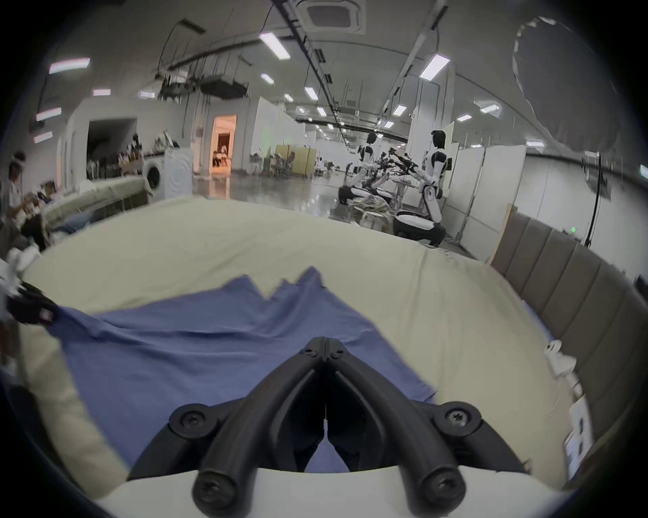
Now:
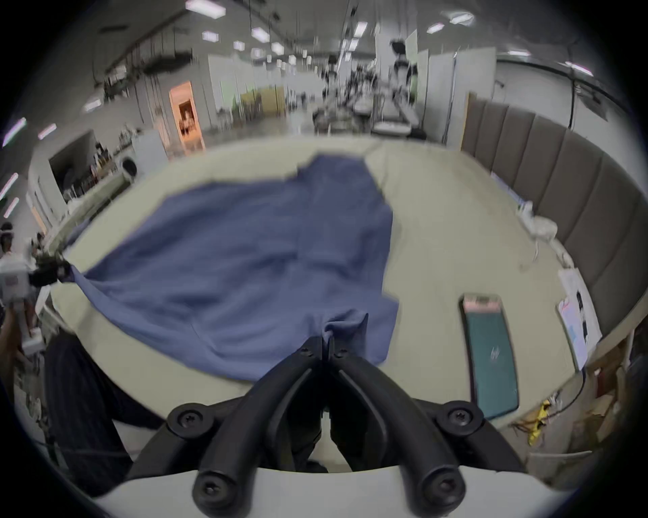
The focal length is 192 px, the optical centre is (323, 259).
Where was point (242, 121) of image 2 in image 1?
[270, 173]
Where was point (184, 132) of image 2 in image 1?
[215, 162]
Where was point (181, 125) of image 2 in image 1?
[214, 155]
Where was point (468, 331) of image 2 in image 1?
out of view
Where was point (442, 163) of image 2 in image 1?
[486, 292]
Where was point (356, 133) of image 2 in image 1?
[388, 226]
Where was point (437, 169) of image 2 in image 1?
[485, 303]
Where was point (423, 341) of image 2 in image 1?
out of view
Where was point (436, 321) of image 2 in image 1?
out of view
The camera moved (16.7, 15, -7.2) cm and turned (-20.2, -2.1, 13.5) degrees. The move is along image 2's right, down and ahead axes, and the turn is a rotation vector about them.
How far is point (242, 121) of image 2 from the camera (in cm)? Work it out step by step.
Same point in image 1: (270, 173)
Lens distortion: too large to triangulate
Depth ~ 549.4 cm
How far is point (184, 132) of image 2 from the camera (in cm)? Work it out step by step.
Same point in image 1: (215, 162)
Lens distortion: too large to triangulate
Depth ~ 505.0 cm
